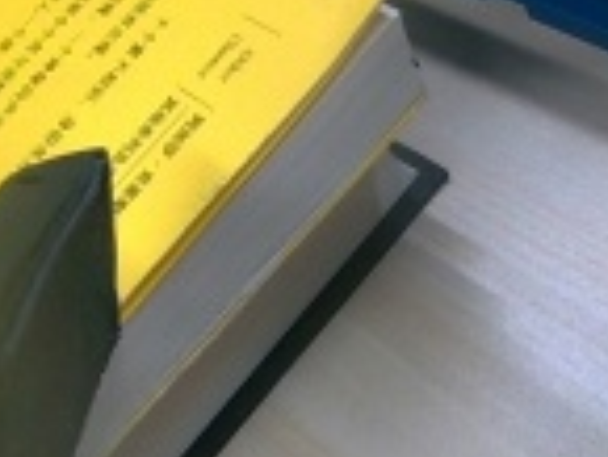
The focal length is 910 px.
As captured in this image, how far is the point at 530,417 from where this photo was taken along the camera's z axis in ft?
0.488

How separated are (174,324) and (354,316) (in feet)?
0.158

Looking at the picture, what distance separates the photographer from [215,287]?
131mm

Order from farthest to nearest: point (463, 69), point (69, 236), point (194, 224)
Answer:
point (463, 69), point (194, 224), point (69, 236)

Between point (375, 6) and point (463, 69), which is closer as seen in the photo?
point (375, 6)

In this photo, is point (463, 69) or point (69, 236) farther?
point (463, 69)

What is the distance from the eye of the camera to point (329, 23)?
128 millimetres

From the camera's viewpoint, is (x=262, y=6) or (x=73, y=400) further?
(x=262, y=6)

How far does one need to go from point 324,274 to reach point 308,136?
0.047 m

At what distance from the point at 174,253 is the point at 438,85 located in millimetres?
87

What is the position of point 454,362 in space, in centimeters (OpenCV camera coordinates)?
(2.6, 2.2, 15.7)

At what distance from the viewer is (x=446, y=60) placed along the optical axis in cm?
18.8

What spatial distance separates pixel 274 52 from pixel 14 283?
6.8 cm

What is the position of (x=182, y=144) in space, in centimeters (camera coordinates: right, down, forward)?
(-1.7, -1.2, 12.9)

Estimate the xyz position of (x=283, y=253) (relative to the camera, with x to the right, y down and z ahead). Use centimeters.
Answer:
(-0.3, 0.4, 13.8)

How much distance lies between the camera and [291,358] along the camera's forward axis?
6.55 inches

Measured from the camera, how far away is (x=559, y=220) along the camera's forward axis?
0.163 metres

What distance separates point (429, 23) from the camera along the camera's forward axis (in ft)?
0.637

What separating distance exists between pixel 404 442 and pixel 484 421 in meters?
0.013

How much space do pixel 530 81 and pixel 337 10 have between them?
65 mm

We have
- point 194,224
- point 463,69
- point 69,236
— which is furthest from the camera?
point 463,69

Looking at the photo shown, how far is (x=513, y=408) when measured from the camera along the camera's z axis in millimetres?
150

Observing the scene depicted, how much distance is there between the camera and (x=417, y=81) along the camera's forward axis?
13.7cm
